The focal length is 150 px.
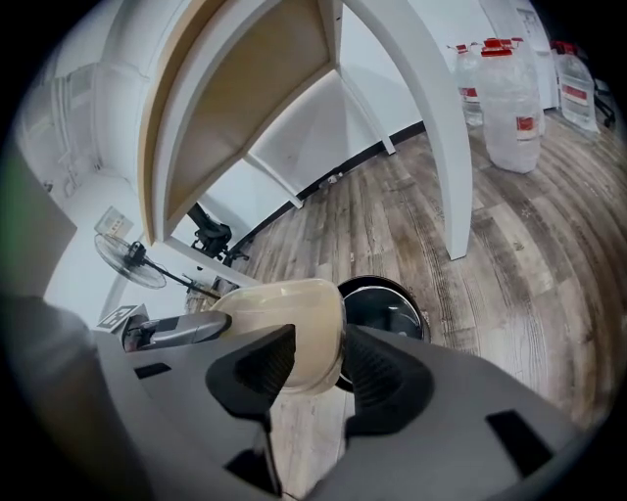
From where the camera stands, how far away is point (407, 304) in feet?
0.840

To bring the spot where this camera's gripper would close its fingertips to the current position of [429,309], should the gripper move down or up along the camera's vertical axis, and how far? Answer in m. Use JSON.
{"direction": "down", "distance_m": 0.124}

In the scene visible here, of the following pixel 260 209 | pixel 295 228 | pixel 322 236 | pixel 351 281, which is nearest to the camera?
pixel 351 281

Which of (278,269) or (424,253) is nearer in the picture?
(424,253)

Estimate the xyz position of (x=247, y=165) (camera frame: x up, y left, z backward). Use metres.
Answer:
(0.945, 0.715, -1.366)

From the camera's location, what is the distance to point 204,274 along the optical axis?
7.925 ft

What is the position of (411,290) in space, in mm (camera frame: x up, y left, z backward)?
(-125, -344, -469)

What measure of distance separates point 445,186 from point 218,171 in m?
1.243

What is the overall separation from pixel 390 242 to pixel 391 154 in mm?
869

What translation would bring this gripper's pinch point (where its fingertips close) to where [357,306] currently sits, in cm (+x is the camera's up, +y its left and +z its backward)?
(-8.1, -11.6, -26.0)

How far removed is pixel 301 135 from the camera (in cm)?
108.5

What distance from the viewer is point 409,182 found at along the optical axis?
727mm

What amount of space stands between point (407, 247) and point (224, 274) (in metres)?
0.913

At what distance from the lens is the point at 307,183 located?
147.9 centimetres

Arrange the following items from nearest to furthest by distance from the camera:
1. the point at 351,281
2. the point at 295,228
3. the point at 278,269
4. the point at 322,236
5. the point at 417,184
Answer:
the point at 351,281, the point at 417,184, the point at 322,236, the point at 278,269, the point at 295,228

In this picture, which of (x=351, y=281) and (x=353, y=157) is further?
(x=353, y=157)

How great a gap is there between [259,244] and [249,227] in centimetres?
47.4

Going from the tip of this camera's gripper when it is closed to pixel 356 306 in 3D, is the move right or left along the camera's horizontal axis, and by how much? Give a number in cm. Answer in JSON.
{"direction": "right", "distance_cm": 11.3}

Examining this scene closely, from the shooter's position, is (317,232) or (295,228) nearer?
(317,232)

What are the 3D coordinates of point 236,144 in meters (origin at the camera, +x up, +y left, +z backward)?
(0.784, 0.554, -0.844)

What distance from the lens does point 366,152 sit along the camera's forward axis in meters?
1.121

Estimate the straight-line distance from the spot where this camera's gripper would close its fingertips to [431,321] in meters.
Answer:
0.486

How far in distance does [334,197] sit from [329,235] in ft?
1.419

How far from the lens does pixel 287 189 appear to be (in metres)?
1.440

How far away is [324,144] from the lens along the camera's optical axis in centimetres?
113.0

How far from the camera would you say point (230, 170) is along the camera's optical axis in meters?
1.413

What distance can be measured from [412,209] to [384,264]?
1.034ft
